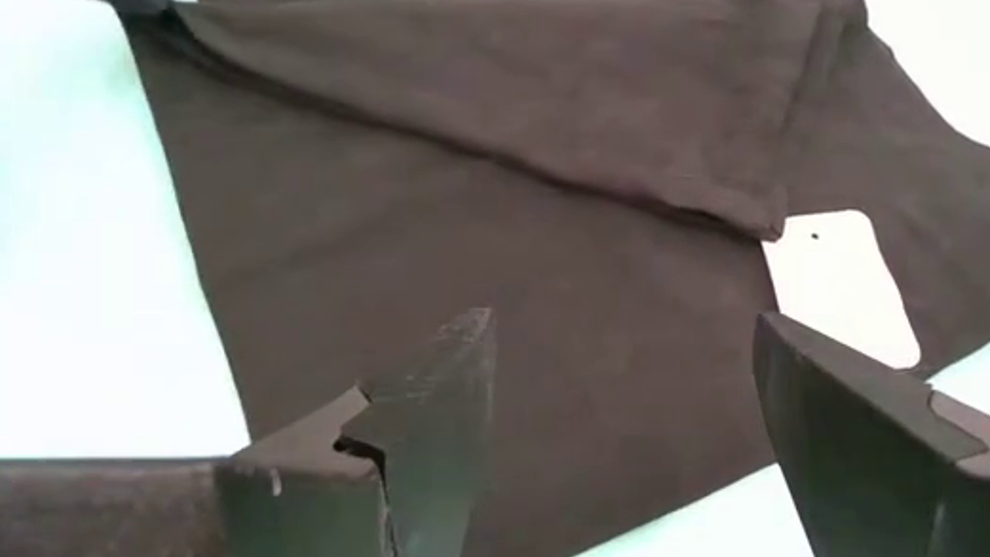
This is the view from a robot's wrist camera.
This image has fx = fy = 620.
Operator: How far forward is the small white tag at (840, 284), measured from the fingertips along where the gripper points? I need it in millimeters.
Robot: 76 mm
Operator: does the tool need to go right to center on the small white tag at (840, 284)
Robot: yes
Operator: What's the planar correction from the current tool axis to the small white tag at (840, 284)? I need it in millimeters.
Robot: right: 75 mm, then down: 25 mm
